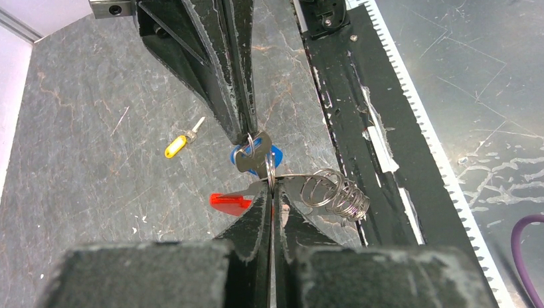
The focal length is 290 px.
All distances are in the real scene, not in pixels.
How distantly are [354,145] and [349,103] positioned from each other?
0.218ft

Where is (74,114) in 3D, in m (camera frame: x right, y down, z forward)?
(-0.436, -0.087, 0.634)

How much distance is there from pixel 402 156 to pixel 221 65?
0.321 m

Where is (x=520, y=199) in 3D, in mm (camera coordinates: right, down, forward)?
(281, 51, 316)

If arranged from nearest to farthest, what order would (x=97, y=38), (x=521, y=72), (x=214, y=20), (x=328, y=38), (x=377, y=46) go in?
(x=214, y=20) → (x=521, y=72) → (x=377, y=46) → (x=328, y=38) → (x=97, y=38)

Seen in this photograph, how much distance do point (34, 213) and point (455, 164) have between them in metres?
0.739

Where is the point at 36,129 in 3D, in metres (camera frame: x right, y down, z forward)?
(-0.542, -0.057, 0.662)

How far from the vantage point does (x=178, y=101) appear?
0.543 metres

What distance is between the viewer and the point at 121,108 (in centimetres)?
59.0

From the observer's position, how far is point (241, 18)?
121 mm

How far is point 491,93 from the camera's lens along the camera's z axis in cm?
36.3

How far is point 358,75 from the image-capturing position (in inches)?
17.12

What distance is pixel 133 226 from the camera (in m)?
0.482

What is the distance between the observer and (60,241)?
1.715ft

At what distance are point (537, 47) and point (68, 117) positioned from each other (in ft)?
2.765

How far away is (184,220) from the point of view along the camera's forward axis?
17.83 inches

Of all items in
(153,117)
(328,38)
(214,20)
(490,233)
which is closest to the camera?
(214,20)

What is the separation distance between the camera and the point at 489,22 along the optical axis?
39.5cm

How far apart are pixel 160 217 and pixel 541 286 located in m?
0.494

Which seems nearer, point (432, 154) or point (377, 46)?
point (432, 154)

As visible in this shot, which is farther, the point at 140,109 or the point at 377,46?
the point at 140,109

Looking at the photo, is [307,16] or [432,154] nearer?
[432,154]

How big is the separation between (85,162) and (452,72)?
659mm
